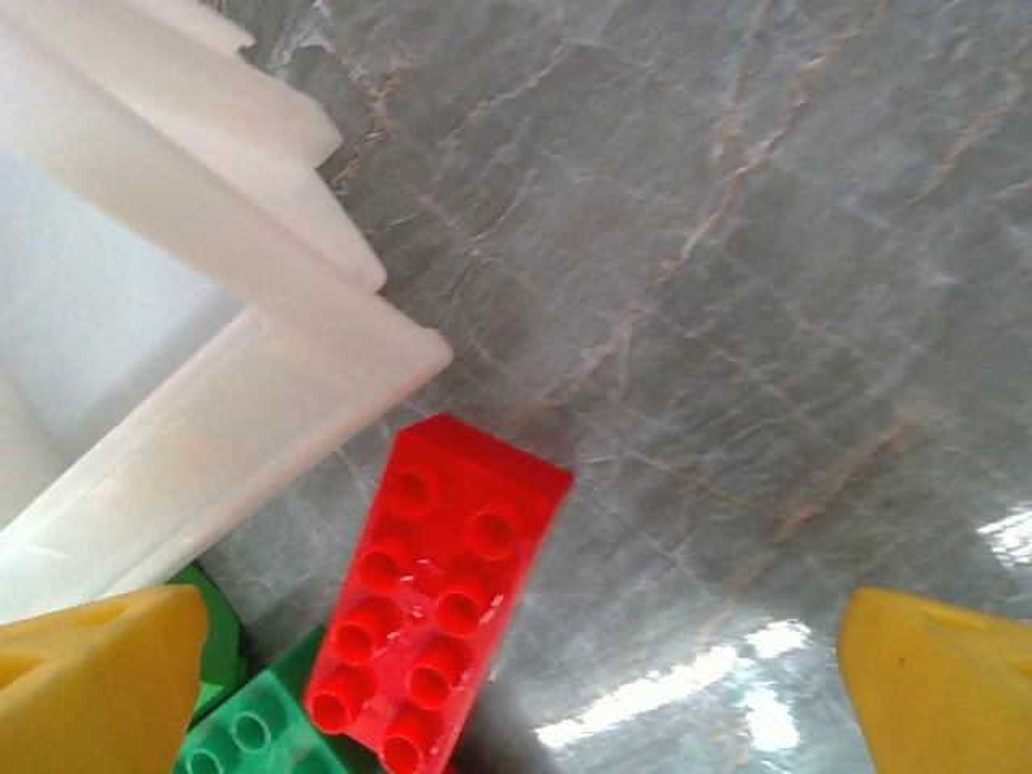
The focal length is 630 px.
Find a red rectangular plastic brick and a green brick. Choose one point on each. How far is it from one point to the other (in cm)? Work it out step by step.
Red rectangular plastic brick: pixel (463, 507), depth ≈ 10.9 cm
Green brick: pixel (260, 732), depth ≈ 12.8 cm
Offset across the image ≈ 6.6 cm
Depth offset = 12.8 - 10.9 = 1.9 cm
Distance = √(offset across the image² + depth offset²) = √(6.6² + 1.9²) = 6.9 cm
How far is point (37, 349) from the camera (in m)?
0.156
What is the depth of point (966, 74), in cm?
10.0
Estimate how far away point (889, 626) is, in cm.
8.2
